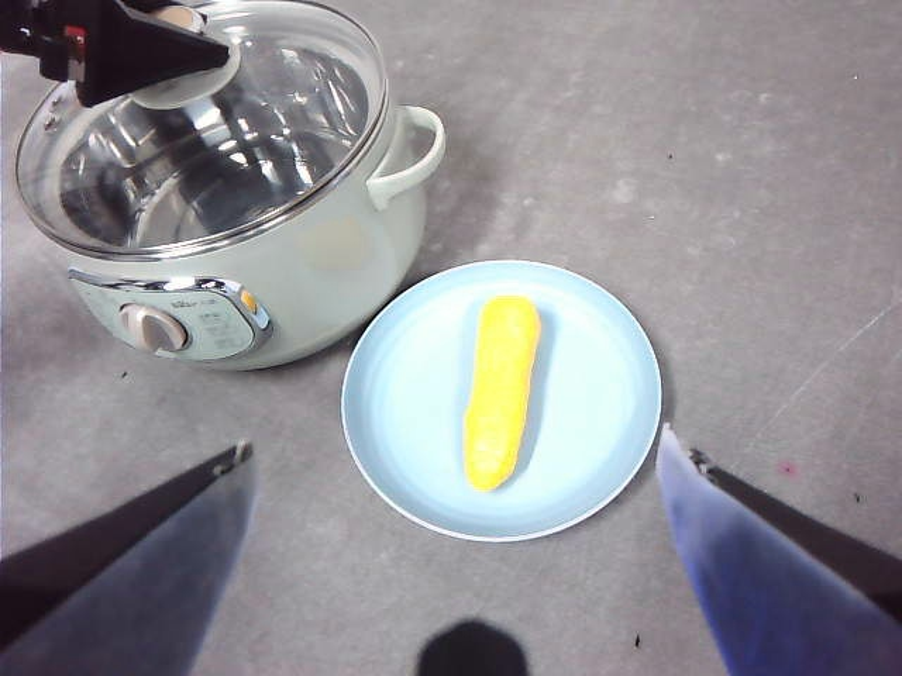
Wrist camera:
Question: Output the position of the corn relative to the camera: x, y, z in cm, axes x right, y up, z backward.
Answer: (2.3, -3.1, -38.3)

